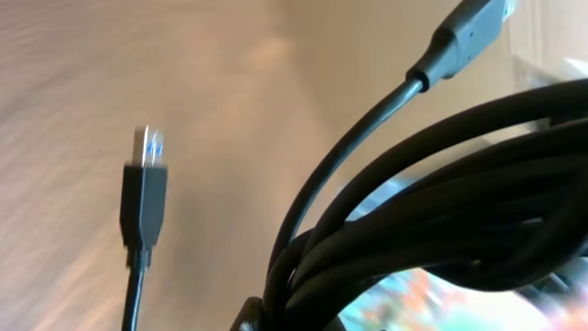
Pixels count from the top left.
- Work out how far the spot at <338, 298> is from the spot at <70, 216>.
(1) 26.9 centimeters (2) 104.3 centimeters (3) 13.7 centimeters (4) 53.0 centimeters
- (1)
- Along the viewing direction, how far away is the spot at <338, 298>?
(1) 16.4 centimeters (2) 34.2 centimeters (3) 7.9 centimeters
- (3)
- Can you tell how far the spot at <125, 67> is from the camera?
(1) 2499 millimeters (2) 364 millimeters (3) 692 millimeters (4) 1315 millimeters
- (2)
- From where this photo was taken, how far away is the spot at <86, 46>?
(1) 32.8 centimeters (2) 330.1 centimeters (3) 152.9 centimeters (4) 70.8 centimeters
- (1)
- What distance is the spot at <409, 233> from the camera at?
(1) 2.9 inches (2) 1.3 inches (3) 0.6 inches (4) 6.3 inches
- (1)
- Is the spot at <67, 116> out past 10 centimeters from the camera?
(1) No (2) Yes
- (2)
